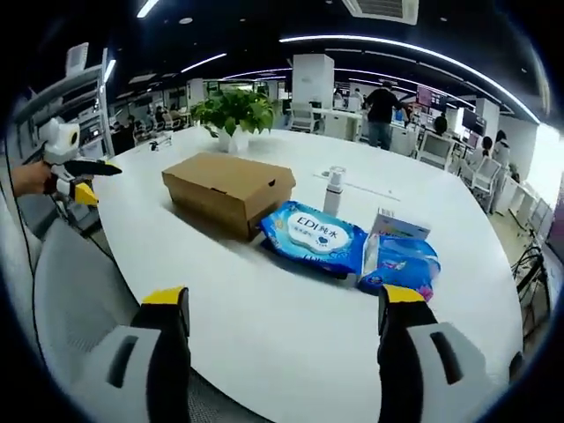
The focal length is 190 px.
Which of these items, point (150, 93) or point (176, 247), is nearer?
point (176, 247)

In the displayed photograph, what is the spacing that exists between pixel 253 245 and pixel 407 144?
3038mm

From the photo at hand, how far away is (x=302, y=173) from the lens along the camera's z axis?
59.8 cm

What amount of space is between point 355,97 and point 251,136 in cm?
496.9

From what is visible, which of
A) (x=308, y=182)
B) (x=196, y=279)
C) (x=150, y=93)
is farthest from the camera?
(x=150, y=93)

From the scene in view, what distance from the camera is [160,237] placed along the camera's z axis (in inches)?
13.18

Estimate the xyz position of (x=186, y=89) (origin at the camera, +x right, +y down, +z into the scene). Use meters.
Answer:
(-3.475, -4.295, 5.014)

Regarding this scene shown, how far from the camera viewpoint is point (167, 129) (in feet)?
14.967

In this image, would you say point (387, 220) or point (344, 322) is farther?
point (387, 220)

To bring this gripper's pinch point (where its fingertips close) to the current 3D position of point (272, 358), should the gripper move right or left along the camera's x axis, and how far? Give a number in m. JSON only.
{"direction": "left", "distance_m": 0.023}

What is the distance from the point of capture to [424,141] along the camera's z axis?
67.19 inches

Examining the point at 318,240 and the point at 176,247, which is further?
the point at 176,247

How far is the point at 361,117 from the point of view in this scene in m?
2.709

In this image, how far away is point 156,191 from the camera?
502mm

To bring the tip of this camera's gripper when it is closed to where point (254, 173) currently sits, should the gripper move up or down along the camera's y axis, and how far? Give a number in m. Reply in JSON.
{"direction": "up", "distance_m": 0.127}

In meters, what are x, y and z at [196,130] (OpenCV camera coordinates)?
(-0.778, -0.697, 1.433)

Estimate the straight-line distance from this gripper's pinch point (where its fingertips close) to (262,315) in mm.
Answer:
132

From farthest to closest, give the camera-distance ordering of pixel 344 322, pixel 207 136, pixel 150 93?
pixel 150 93, pixel 207 136, pixel 344 322

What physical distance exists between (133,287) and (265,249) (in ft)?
0.850

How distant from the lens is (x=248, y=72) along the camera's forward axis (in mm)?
5093

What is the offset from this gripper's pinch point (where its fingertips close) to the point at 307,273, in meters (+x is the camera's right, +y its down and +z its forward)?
(0.028, 0.048, 0.151)

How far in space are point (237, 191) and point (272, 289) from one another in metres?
0.169

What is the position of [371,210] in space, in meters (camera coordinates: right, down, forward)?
(0.220, 0.004, 0.424)

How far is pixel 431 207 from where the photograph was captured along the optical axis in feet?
1.433

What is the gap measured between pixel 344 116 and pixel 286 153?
8.375ft

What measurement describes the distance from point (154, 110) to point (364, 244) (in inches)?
282.84

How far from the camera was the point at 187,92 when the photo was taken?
16.659 feet
